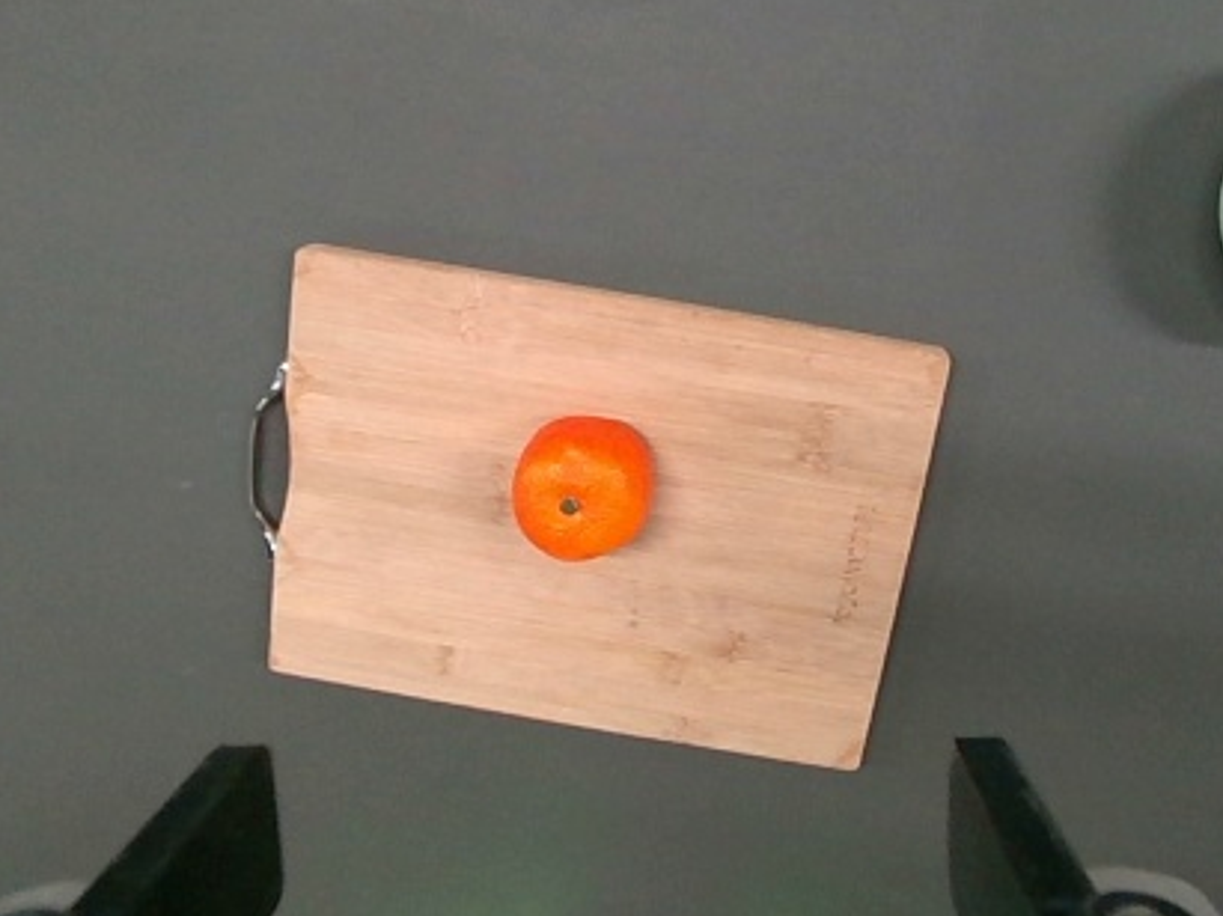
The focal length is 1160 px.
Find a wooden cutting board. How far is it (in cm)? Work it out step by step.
Position in the image: (736, 629)
Endpoints: (292, 457), (905, 561)
Size in the image = sqrt((905 - 292)^2 + (561 - 457)^2) = 622 px
Physical size ≈ 32.5 cm
Depth = focal length * physical size / size in the image = 1160 * 32.5 / 622 = 60.6 cm
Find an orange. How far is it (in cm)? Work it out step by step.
Position in the image: (584, 471)
Endpoints: (513, 489), (653, 489)
Size in the image = 653 - 513 = 140 px
Physical size ≈ 6.6 cm
Depth = focal length * physical size / size in the image = 1160 * 6.6 / 140 = 54.7 cm
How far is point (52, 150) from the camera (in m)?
0.583
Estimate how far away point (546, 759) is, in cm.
65.3
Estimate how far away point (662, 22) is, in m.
0.552
